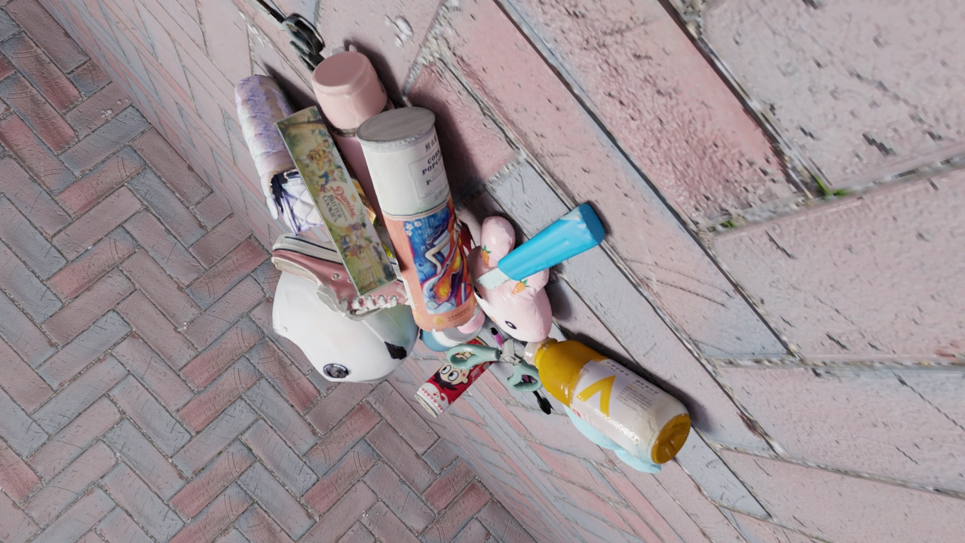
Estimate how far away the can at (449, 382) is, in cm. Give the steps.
Edges: (420, 404), (485, 342)
Real size parallel to the image plane ~ 14.0 cm
Apparent size = sqrt((485 - 420)**2 + (404 - 342)**2) = 90 px
Focal length ~ 690 px
Distance = focal length * real size / apparent size = 690 * 14.0 / 90 = 107.3 cm
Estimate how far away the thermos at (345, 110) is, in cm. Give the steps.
Edges: (314, 69), (383, 222)
Real size parallel to the image plane ~ 17.0 cm
Apparent size = sqrt((383 - 314)**2 + (222 - 69)**2) = 168 px
Distance = focal length * real size / apparent size = 690 * 17.0 / 168 = 69.8 cm
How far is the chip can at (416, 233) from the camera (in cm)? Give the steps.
Edges: (388, 110), (457, 327)
Real size parallel to the image plane ~ 21.9 cm
Apparent size = sqrt((457 - 388)**2 + (327 - 110)**2) = 228 px
Distance = focal length * real size / apparent size = 690 * 21.9 / 228 = 66.3 cm
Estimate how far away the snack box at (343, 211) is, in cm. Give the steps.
Edges: (295, 112), (380, 287)
Real size parallel to the image plane ~ 20.4 cm
Apparent size = sqrt((380 - 295)**2 + (287 - 112)**2) = 195 px
Distance = focal length * real size / apparent size = 690 * 20.4 / 195 = 72.2 cm
